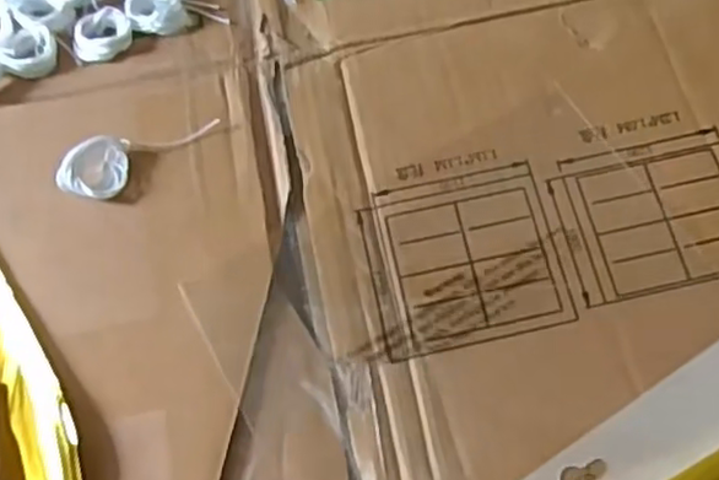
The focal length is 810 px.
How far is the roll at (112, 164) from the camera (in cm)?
37.3
